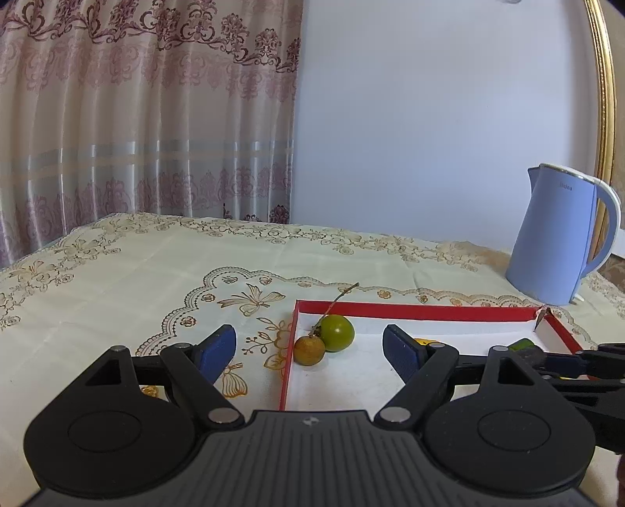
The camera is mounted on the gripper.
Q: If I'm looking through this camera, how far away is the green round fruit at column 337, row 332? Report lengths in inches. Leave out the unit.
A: 9.9
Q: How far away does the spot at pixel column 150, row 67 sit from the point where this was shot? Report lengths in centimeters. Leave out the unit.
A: 64.0
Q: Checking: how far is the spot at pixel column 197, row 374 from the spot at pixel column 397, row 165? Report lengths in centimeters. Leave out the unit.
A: 117.1
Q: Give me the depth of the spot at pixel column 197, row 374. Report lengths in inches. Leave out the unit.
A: 3.0
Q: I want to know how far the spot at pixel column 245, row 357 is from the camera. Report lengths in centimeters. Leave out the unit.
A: 25.0
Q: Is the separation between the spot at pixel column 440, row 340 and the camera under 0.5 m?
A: yes
